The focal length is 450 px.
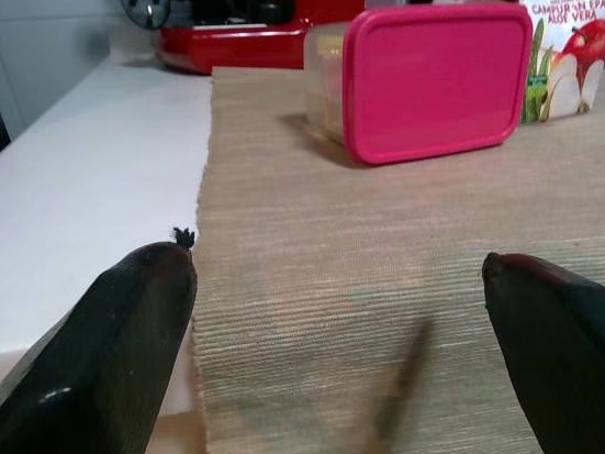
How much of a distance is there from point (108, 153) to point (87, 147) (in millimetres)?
22

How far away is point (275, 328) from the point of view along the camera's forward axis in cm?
11.0

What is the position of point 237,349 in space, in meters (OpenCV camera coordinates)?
(-0.016, 0.029, 0.108)

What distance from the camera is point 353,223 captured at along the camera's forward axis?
5.85 inches

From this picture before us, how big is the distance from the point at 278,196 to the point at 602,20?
0.710 feet

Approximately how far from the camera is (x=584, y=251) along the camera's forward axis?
13.0 cm

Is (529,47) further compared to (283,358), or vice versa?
(529,47)

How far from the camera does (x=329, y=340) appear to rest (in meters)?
0.11

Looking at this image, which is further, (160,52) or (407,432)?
(160,52)

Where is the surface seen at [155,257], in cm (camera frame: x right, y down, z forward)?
(-2.9, 0.6, 8.7)

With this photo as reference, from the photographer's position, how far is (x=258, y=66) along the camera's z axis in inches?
16.75

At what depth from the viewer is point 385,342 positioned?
11.5cm

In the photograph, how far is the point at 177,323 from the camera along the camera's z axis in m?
0.09

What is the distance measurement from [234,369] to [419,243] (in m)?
0.07

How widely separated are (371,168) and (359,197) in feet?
0.10

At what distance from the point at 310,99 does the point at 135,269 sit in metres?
0.19

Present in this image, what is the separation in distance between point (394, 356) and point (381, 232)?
4.1 centimetres

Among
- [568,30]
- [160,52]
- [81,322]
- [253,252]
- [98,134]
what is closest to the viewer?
[81,322]

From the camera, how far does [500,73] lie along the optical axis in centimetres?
19.9

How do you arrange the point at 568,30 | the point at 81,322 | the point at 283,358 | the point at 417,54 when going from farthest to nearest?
the point at 568,30 > the point at 417,54 > the point at 283,358 > the point at 81,322

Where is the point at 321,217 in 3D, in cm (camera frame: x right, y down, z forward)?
(0.6, -0.3, 15.4)

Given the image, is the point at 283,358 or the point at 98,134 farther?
the point at 98,134

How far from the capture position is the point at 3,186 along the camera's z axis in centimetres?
21.0
